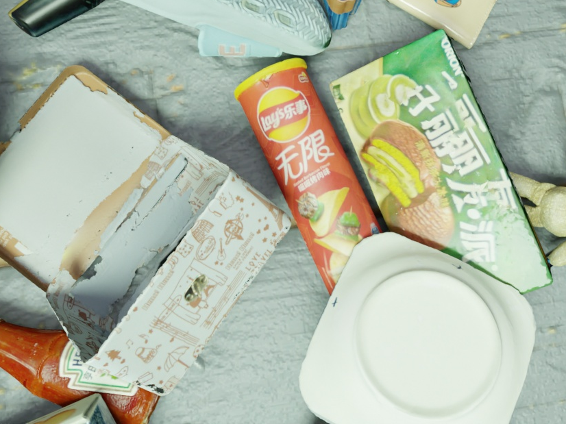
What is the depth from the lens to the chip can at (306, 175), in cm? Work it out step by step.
Opposite edges: (256, 72), (347, 262)
Actual size across the view ≈ 19.1 cm
Size in the image = √((347 − 256)² + (262 − 72)²) = 211 px
Focal length ≈ 630 px
Distance = focal length × actual size / size in the image = 630 × 19.1 / 211 = 57.0 cm
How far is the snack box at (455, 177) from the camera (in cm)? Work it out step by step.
Opposite edges: (412, 41), (520, 292)
Actual size across the view ≈ 24.7 cm
Size in the image = √((520 − 412)² + (292 − 41)²) = 273 px
Distance = focal length × actual size / size in the image = 630 × 24.7 / 273 = 57.0 cm
